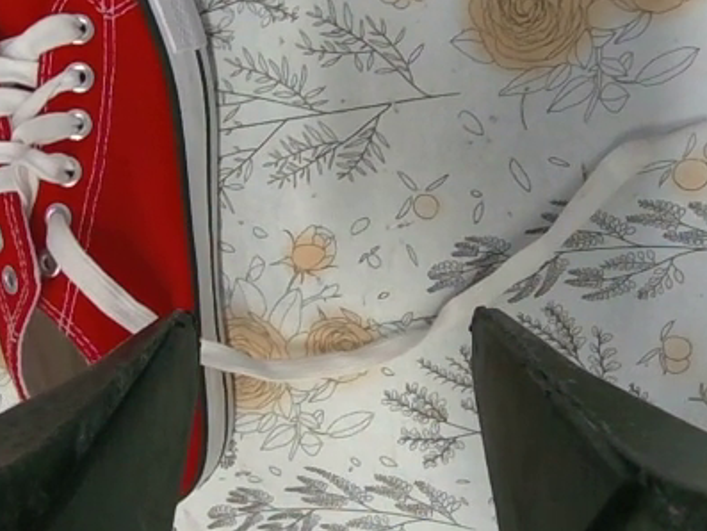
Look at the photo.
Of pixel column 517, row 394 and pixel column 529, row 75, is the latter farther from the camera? yes
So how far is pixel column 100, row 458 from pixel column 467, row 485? 23.0 cm
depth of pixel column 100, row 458 9.0 cm
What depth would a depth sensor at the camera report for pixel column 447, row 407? 29.4 cm
